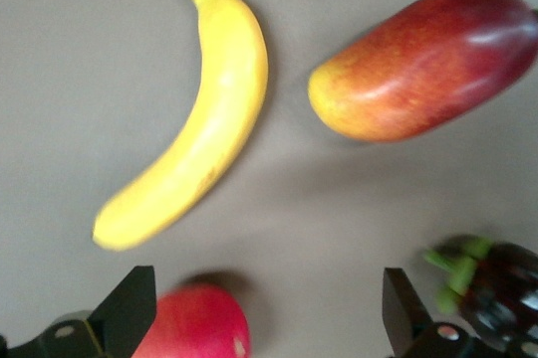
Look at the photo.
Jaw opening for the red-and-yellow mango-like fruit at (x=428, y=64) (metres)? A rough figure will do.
0.06 m.
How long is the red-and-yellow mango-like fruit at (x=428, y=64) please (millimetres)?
117 mm.
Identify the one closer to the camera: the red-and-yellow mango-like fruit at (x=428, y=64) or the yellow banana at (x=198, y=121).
The red-and-yellow mango-like fruit.
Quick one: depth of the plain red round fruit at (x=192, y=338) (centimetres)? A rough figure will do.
22 cm.
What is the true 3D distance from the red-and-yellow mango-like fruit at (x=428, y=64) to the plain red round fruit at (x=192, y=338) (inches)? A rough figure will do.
8 in.
